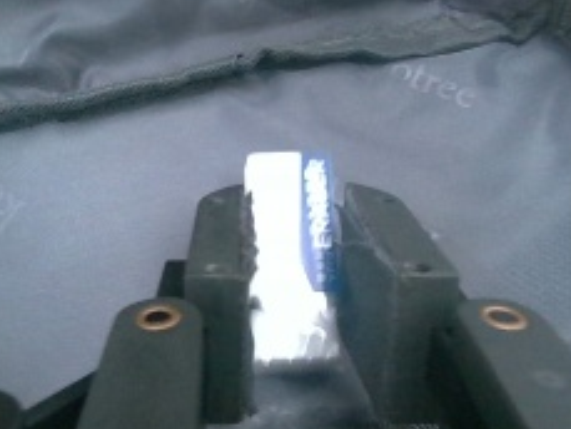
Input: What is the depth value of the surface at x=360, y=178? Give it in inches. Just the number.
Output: 5.0
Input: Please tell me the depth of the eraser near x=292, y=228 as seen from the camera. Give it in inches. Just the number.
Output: 3.8
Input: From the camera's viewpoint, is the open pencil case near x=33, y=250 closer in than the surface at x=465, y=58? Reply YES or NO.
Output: YES
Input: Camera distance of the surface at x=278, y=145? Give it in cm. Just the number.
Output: 12.9
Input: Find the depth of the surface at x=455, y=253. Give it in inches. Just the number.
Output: 4.7
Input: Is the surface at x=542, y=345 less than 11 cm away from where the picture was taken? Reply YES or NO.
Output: YES
